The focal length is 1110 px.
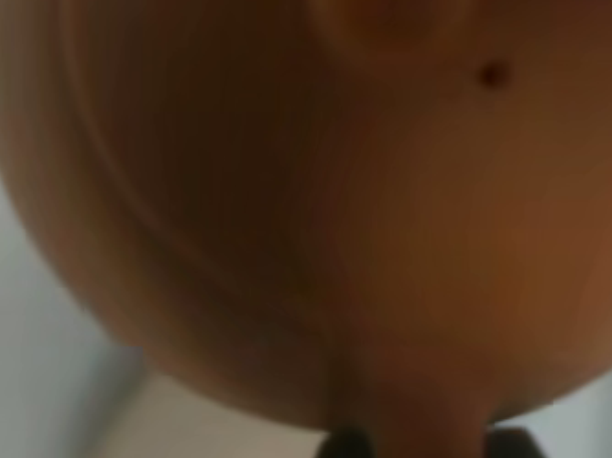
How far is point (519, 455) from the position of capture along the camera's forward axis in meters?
0.107

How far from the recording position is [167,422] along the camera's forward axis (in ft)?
0.968

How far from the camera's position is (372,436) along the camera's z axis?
111 mm

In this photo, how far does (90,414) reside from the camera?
281 mm

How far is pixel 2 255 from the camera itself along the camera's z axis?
0.254 meters

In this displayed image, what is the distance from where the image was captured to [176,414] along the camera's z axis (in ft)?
0.970

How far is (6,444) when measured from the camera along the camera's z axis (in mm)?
274

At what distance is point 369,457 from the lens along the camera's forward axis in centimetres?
10.8
